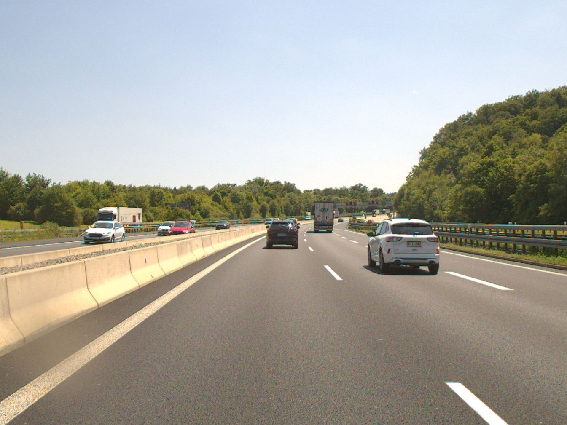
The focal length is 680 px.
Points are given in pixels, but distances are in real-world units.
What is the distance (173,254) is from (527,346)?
14.2 metres

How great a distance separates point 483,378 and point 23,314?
18.5ft

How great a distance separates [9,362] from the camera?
7.29m

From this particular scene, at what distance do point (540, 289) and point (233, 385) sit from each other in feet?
39.3

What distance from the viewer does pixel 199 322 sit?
1035cm

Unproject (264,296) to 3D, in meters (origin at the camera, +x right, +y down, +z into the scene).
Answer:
(-0.38, 1.63, 13.84)

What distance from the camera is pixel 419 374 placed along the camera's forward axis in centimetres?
692

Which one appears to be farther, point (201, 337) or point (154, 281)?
point (154, 281)

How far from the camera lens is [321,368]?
7.08m

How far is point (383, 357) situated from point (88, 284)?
6.12m

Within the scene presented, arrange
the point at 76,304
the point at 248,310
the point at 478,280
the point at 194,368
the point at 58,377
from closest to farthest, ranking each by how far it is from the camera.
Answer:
1. the point at 58,377
2. the point at 194,368
3. the point at 76,304
4. the point at 248,310
5. the point at 478,280

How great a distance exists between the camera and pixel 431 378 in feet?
22.3

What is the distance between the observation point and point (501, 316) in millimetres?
11173

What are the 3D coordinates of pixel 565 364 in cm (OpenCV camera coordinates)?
(310, 160, 744)

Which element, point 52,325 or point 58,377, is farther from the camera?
point 52,325

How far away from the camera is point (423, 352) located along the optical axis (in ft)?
26.8

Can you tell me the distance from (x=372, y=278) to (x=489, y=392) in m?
12.5

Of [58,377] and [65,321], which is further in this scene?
[65,321]

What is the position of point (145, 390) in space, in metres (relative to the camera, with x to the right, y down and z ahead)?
(-1.24, 1.52, 6.08)

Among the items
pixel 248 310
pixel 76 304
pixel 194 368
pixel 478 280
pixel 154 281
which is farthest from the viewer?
pixel 478 280

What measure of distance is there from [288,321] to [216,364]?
3.38 metres

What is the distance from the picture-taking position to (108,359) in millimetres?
7486

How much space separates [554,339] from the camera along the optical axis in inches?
363
